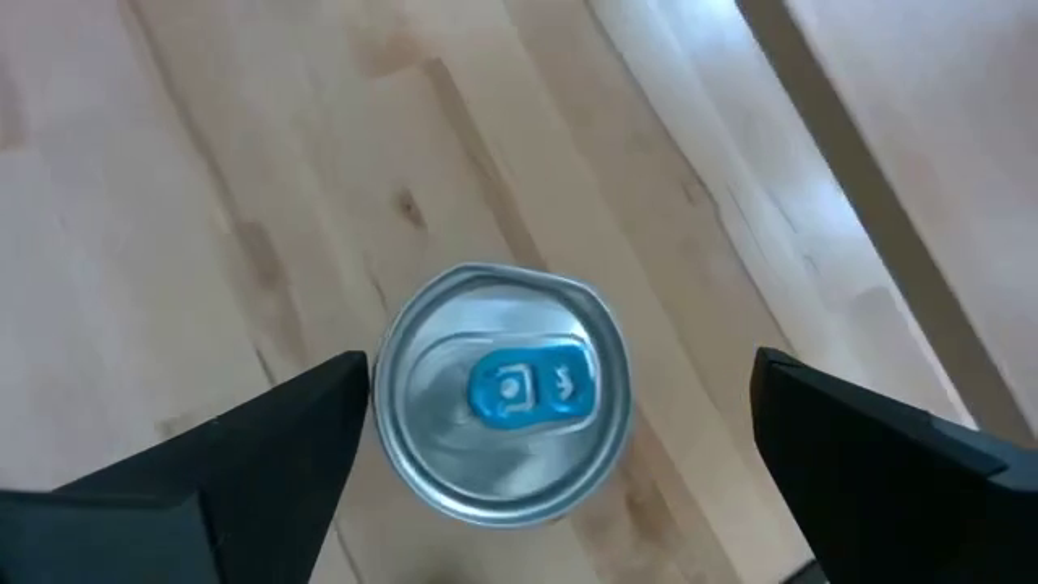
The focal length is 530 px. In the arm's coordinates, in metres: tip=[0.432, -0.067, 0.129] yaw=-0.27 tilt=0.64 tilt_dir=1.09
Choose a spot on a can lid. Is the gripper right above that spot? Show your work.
Can lid: pixel (498, 395)
Spot straight below the gripper: (561, 380)
Gap right in the picture ≈ -0.014 m
Gap up in the picture ≈ -0.003 m
Picture right, in the arm's axes = (cos(yaw), sin(yaw)) = (cos(-0.27), sin(-0.27)) = (0.964, -0.267)
Picture up, in the arm's axes = (-sin(yaw), cos(yaw)) = (0.267, 0.964)
Move = gap right × picture right + gap up × picture up = -0.014 × (0.964, -0.267) + (-0.003) × (0.267, 0.964) = (-0.014, 0.001) m
New position = tip + move = (0.432, -0.067) + (-0.014, 0.001) = (0.418, -0.066) m
Length of the move = √((-0.014)² + 0.001²) = 0.014 m
Lined up (within 0.02 m)? 0.014 < 0.02, so yes
